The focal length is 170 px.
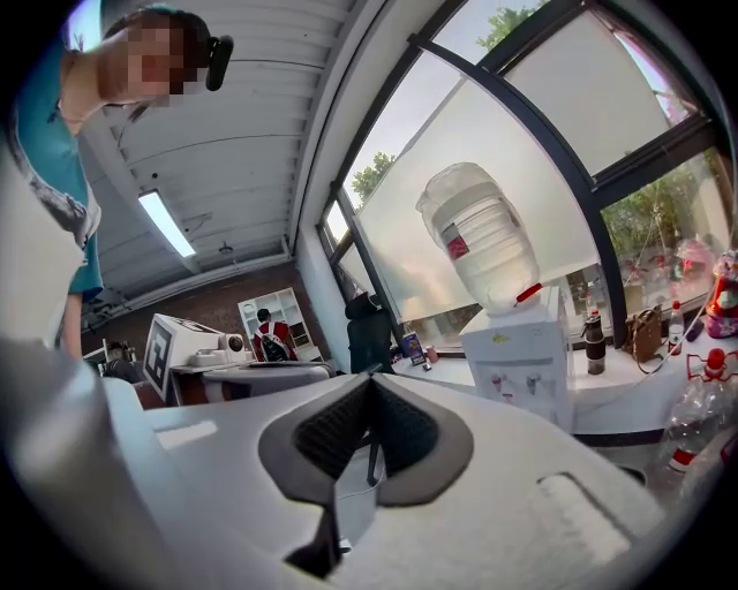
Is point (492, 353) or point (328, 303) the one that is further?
point (328, 303)

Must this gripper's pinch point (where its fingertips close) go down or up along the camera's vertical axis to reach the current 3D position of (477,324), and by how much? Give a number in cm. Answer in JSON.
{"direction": "down", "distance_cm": 5.4}

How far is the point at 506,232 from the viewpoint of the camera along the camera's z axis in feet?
1.259

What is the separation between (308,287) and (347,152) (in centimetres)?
222.7

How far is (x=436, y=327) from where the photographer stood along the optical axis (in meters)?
1.505

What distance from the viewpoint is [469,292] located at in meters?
0.521

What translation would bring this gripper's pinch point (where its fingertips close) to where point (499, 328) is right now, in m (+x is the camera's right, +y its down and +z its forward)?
(0.353, 0.049, 0.293)

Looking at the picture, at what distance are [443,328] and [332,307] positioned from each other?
61.98 inches

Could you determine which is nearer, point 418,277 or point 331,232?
point 418,277

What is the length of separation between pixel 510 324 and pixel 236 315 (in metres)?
3.415

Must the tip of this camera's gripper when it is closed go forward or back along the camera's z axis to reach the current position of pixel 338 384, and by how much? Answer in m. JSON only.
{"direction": "back", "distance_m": 0.020}

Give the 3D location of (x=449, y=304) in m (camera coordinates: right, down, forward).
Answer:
(0.595, 0.106, 1.248)

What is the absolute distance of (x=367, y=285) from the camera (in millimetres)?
2186

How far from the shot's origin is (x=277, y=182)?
1.819 m

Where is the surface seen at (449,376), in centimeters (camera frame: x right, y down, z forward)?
(53.3, 57.7, 105.2)

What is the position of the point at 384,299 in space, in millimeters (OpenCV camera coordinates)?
(147, 83, 1757)

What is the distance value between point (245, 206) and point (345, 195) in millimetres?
1370

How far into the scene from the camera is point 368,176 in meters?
1.536

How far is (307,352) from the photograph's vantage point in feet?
9.067

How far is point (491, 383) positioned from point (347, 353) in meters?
2.250

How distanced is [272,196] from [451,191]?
2.392 m

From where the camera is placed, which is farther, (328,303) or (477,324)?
(328,303)

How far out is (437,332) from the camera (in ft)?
4.946

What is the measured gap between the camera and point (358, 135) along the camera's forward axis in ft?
4.509

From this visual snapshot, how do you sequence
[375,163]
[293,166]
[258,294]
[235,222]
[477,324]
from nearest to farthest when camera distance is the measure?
[477,324], [375,163], [293,166], [235,222], [258,294]

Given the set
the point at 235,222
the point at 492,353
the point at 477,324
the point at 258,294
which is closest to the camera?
the point at 492,353

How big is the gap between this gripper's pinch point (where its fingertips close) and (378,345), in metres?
1.169
